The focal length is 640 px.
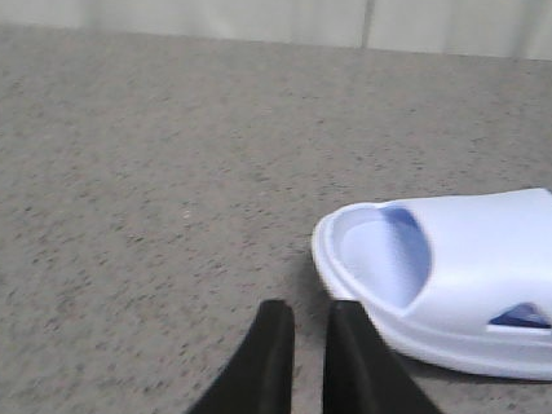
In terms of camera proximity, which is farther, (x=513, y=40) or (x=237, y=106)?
(x=513, y=40)

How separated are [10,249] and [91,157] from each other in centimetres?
9.0

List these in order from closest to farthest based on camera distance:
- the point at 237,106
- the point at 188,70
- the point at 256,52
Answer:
1. the point at 237,106
2. the point at 188,70
3. the point at 256,52

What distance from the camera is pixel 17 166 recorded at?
0.371 m

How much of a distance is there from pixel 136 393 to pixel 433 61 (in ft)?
1.533

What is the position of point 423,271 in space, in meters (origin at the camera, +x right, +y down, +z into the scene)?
(0.067, 0.029, 0.290)

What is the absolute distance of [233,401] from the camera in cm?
8.1

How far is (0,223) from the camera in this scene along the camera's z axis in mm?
331

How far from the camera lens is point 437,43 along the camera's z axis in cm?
63.7

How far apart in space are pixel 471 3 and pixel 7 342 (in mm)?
535

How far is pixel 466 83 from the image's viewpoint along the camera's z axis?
583 millimetres

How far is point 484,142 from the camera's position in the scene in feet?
1.603

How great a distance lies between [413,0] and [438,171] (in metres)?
0.237

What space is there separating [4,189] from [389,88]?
0.326 meters

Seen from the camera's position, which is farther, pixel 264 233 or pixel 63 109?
pixel 63 109

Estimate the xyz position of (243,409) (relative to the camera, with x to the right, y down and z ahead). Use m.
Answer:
(-0.004, 0.024, 0.079)

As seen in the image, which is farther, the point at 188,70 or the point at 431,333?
the point at 188,70

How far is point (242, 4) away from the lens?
57.0 centimetres

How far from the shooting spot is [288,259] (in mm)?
340

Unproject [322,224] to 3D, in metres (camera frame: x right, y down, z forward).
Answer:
(0.022, 0.008, 0.303)

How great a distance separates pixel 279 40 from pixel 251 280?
1.101 feet

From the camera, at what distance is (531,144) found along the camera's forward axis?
50.0cm

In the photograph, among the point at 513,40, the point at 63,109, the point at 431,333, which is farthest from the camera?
the point at 513,40
